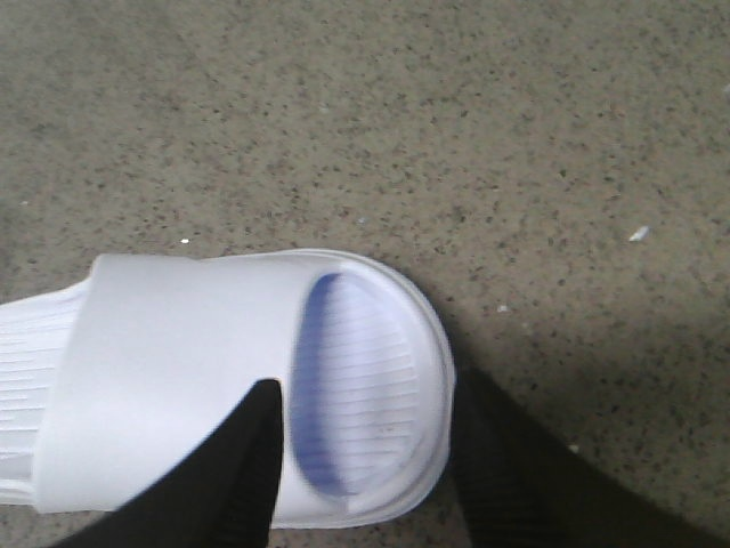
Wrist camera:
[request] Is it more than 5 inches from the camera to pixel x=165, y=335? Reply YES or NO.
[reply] YES
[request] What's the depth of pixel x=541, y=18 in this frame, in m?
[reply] 0.257 metres
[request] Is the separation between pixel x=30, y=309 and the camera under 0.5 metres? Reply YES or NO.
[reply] YES
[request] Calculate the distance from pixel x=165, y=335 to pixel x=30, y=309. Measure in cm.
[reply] 7.0 centimetres
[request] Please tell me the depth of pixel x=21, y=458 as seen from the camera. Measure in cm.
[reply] 18.4 centimetres
